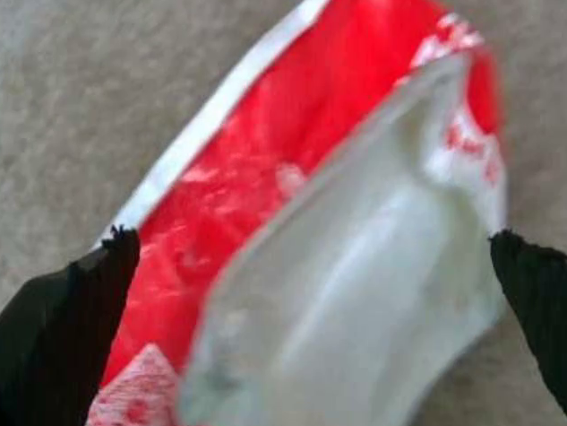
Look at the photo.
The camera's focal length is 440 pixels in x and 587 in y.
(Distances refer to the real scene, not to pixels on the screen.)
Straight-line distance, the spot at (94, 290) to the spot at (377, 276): seven centimetres.
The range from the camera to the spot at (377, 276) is twelve centimetres.
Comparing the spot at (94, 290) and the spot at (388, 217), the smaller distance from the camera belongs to the spot at (94, 290).
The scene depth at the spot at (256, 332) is eleven centimetres.
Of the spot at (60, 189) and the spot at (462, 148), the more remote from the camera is the spot at (60, 189).
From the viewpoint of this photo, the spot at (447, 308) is thirteen centimetres away.
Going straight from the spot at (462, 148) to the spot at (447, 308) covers three centimetres.
